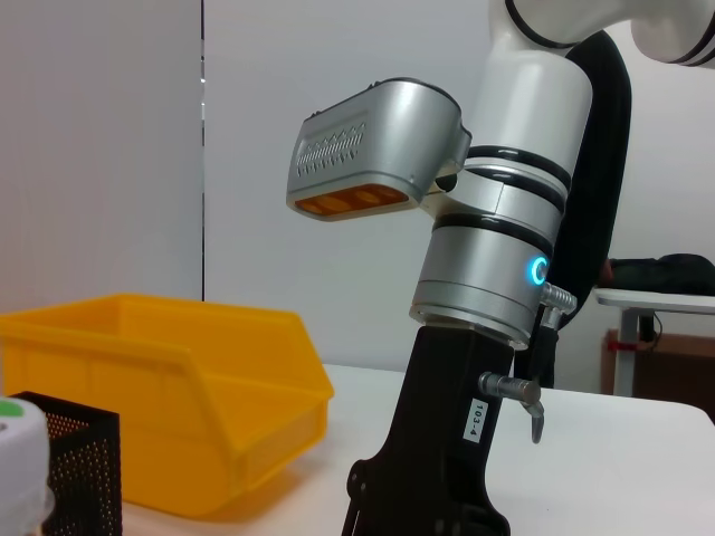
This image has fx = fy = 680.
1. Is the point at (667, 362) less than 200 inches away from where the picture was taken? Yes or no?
Yes.
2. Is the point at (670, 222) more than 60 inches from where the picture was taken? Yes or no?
Yes.
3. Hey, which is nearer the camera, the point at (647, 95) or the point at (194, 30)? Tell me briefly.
Closer: the point at (194, 30)
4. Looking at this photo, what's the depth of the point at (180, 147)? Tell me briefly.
32.3 inches, roughly.
